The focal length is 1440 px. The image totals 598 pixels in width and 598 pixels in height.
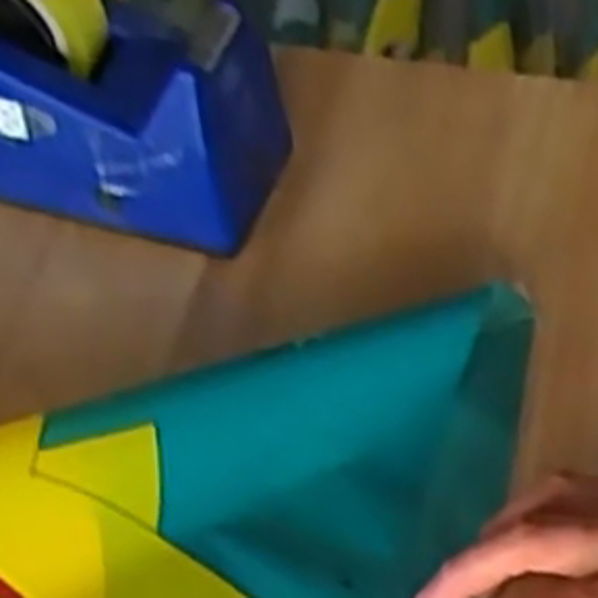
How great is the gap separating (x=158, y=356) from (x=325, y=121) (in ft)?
0.468

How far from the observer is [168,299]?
63.2 cm

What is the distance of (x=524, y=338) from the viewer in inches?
22.91

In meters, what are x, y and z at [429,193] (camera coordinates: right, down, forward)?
(0.057, -0.046, 0.634)

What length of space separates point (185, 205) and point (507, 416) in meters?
0.161

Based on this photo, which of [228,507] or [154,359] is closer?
[228,507]

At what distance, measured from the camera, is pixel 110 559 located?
54.3 cm

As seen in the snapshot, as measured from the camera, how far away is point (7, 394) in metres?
0.607

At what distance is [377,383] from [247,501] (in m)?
0.069

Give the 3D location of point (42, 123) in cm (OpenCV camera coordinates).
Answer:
(-10.4, -7.1, 60.0)

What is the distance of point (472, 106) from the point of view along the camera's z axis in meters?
0.663

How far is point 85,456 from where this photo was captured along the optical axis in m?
0.550

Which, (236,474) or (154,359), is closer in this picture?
(236,474)

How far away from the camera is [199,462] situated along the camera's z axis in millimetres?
554

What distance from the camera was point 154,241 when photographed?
2.077 feet

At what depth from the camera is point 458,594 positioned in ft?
1.645

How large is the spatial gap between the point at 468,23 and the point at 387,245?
26.93 inches

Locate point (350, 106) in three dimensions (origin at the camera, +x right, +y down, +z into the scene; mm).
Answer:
(24, -89, 678)

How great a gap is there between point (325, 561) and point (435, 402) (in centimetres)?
7.8

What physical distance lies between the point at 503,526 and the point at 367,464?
0.067m
